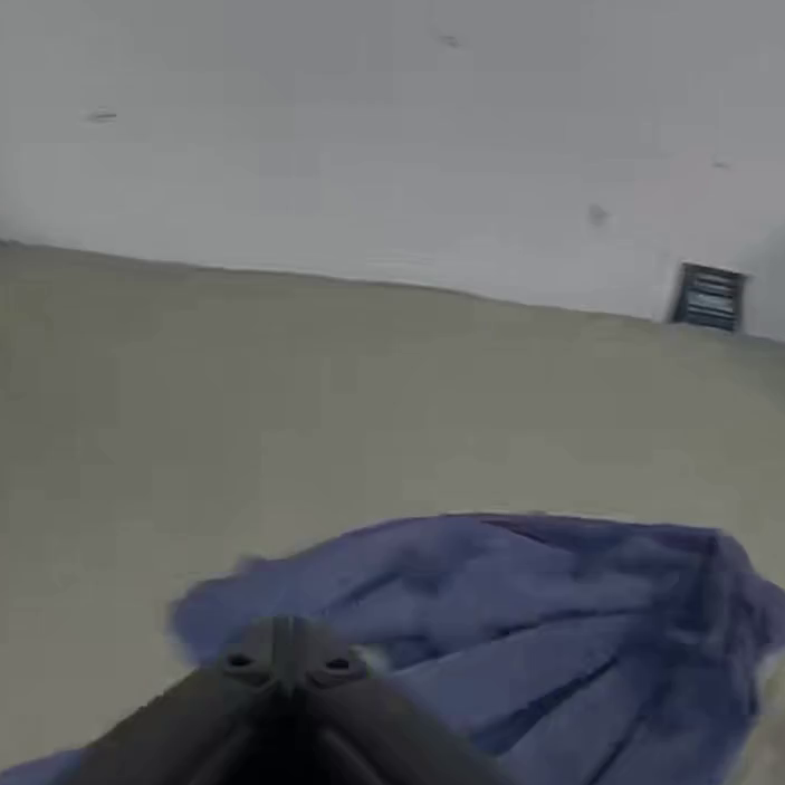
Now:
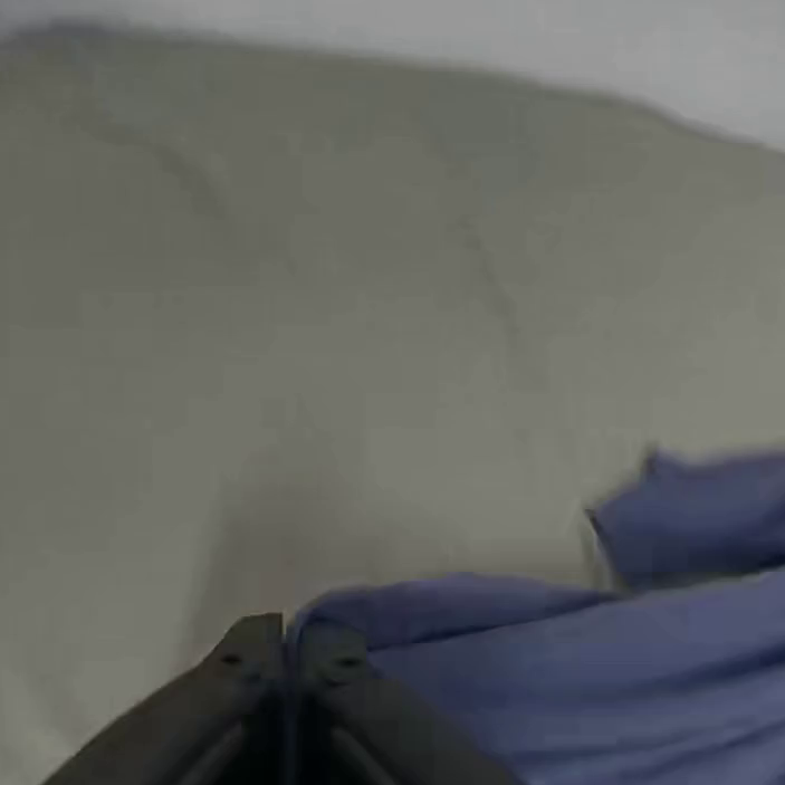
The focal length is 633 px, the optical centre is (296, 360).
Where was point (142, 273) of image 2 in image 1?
out of view
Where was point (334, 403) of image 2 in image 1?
[75, 521]
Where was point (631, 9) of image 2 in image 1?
[426, 204]
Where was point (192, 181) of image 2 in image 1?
[13, 365]
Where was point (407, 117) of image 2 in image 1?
[209, 315]
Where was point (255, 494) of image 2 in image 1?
[1, 578]
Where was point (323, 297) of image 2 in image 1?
[89, 449]
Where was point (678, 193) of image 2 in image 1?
[447, 358]
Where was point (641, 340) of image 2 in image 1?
[361, 474]
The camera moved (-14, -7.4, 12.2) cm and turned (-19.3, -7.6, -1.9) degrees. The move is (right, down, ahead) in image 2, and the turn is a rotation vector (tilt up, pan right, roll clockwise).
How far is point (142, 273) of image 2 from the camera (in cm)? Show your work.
Same point in image 1: out of view, so can't triangulate
Depth by eye ≈ 49.7 cm
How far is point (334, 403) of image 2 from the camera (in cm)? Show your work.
Same point in image 1: (75, 521)
Lens distortion: too large to triangulate
Depth by eye ≈ 41.0 cm
